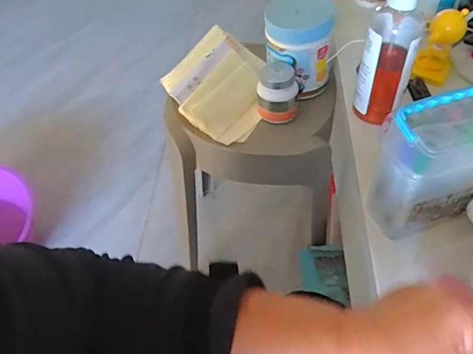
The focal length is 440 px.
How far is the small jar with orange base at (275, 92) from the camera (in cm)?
61.8
